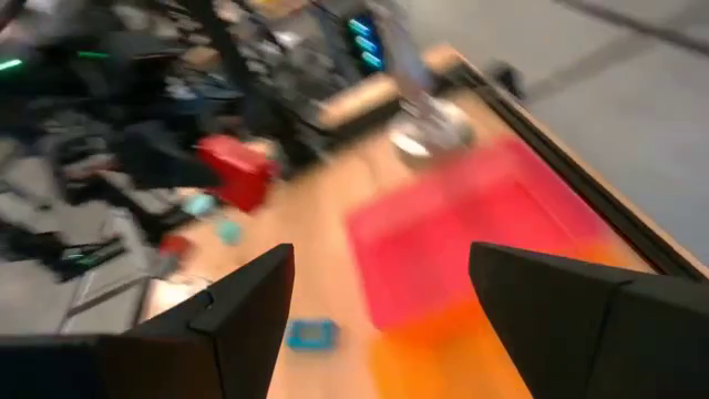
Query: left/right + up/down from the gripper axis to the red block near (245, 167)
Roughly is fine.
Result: 10cm to the left, then 2cm down.
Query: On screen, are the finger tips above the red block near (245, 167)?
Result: No.
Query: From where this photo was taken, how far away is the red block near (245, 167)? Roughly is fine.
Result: 29cm.
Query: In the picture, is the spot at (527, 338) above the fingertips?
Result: No.
